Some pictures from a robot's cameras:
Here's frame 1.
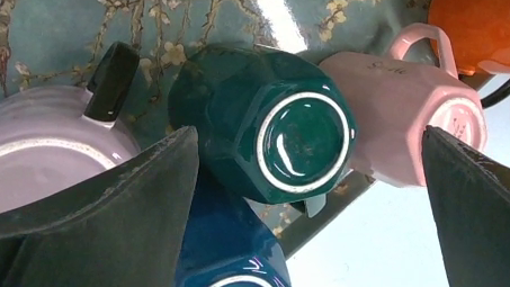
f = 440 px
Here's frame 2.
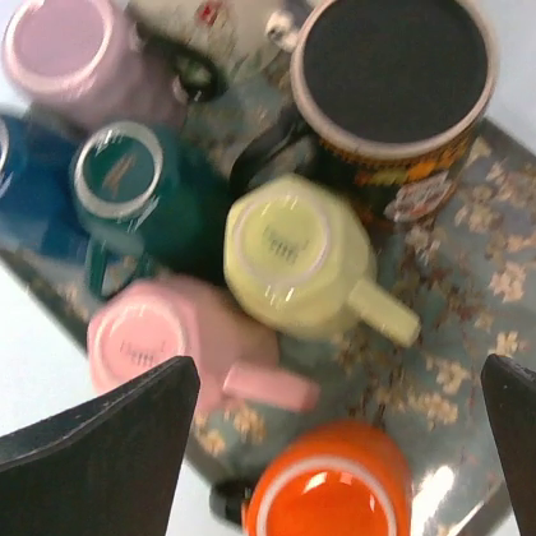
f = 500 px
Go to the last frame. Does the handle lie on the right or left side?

Right

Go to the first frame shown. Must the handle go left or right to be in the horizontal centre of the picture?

Right

